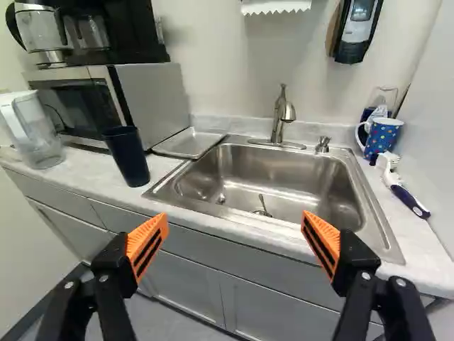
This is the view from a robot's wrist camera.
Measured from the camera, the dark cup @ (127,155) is 46.4 cm away.
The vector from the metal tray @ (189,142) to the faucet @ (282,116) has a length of 47.4 cm.
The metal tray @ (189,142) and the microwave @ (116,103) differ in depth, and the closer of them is the microwave.
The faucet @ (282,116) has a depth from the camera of 52.1 cm.
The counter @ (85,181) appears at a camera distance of 55.7 cm.
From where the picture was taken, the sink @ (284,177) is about 77.5 cm away.
